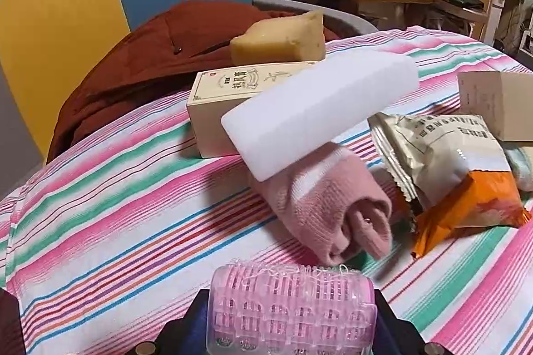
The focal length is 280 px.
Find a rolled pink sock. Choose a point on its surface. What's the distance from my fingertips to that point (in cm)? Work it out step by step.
Where the fingertips would meet: at (288, 291), depth ≈ 13.1 cm
Rolled pink sock: at (335, 206), depth ≈ 11.9 cm
Ahead = object depth - fingertip depth = 11.9 - 13.1 = -1.2 cm
Right of the fingertips ≈ 2.0 cm
Down from the fingertips ≈ -4.0 cm
Straight-line distance = sqrt(ahead^2 + right^2 + down^2) = sqrt((-1.2)^2 + 2.0^2 + (-4.0)^2) = 4.6 cm
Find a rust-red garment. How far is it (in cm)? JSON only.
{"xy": [130, 66], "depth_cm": 24.8}
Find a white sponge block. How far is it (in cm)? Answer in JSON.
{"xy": [318, 106], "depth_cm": 11.3}
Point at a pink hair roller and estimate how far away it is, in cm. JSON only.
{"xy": [289, 319], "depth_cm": 9.6}
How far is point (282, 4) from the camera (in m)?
0.576
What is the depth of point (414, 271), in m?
0.137
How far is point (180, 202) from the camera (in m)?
0.171
